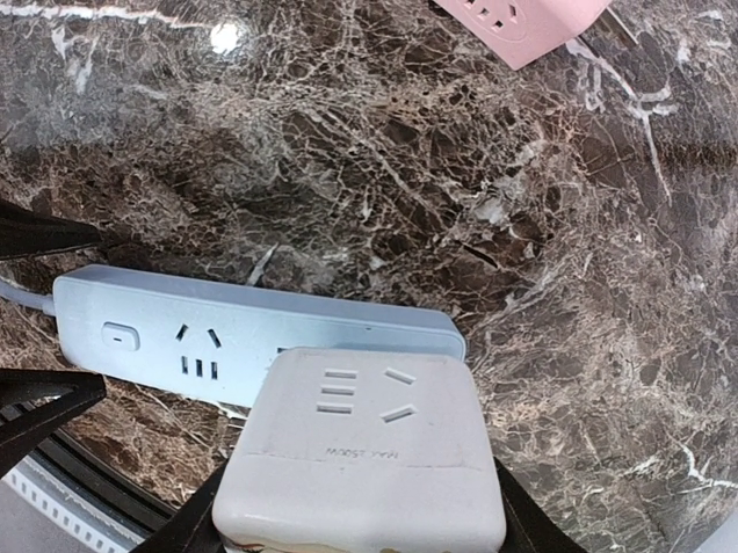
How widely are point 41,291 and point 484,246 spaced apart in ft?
0.730

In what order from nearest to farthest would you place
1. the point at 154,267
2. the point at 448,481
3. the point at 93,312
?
1. the point at 448,481
2. the point at 93,312
3. the point at 154,267

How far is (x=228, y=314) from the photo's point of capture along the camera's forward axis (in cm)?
13.6

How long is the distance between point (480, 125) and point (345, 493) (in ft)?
0.448

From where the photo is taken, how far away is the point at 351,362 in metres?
0.101

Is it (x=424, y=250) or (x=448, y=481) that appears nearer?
(x=448, y=481)

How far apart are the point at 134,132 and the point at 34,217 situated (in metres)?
0.056

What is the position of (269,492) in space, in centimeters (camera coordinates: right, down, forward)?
(-1.8, 3.9, 6.3)

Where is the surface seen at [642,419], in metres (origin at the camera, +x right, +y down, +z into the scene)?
(0.162, 0.084, 0.187)

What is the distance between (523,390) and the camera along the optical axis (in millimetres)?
178

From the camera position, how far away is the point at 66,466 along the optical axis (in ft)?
0.637

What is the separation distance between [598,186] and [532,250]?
0.043 metres

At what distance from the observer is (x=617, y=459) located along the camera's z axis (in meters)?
0.195

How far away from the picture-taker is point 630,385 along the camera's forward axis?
0.180 m

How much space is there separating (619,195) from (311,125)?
0.449 ft

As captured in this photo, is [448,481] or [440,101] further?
[440,101]

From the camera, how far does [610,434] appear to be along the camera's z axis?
0.189 m

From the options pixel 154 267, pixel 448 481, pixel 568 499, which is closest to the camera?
pixel 448 481

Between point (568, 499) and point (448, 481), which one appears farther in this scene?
point (568, 499)

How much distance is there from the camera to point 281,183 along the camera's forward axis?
0.495 feet

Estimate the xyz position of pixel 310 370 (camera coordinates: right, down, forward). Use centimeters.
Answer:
(-1.5, 2.4, 9.7)

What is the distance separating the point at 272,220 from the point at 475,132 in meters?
0.088

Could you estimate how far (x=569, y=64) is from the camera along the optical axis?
138 millimetres
